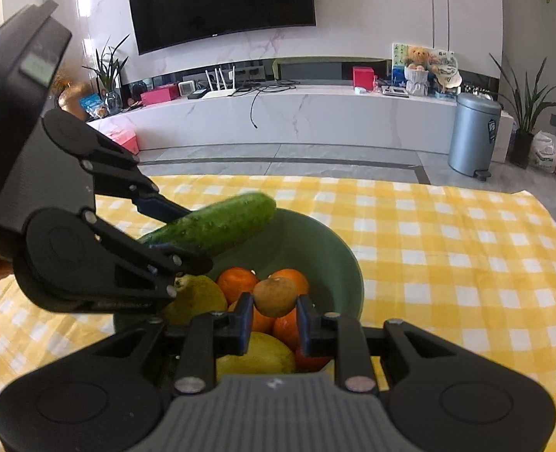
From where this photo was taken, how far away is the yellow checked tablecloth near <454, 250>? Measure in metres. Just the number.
0.32
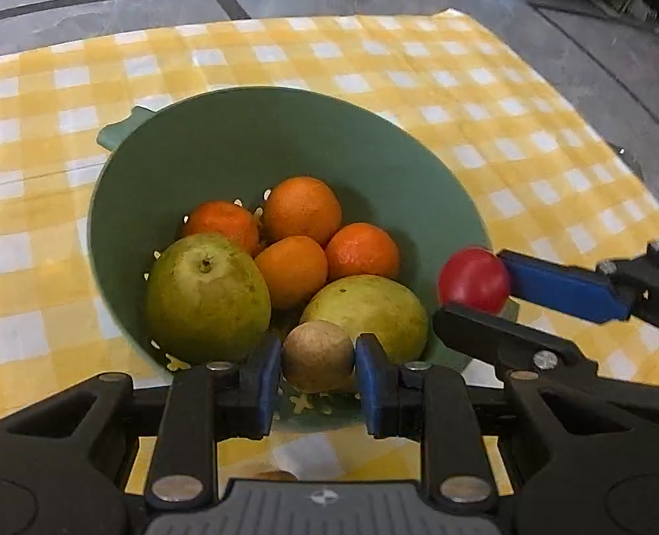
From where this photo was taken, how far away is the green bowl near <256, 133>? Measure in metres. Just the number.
0.28
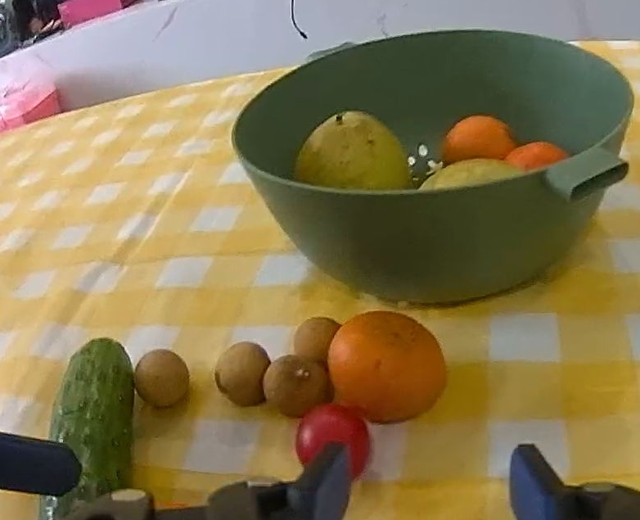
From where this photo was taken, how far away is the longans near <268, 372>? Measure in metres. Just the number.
0.25
